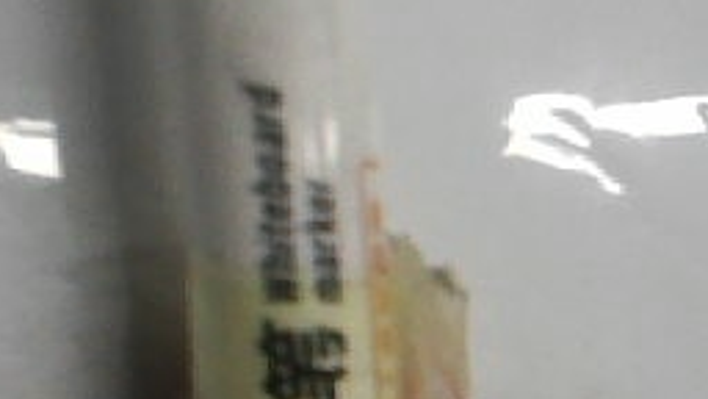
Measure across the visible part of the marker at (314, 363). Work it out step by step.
True size ≈ 1.5 cm
Edge pixels: (196, 373), (400, 357)
Size in the image = √((400 - 196)² + (373 - 357)²) = 205 px
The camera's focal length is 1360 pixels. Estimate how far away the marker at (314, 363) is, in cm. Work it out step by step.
Depth = focal length × true size / size in the image = 1360 × 1.5 / 205 = 10.0 cm
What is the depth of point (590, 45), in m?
0.129
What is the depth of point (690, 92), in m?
0.136
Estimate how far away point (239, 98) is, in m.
0.094
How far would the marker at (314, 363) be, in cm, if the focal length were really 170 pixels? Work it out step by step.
Depth = focal length × true size / size in the image = 170 × 1.5 / 205 = 1.2 cm
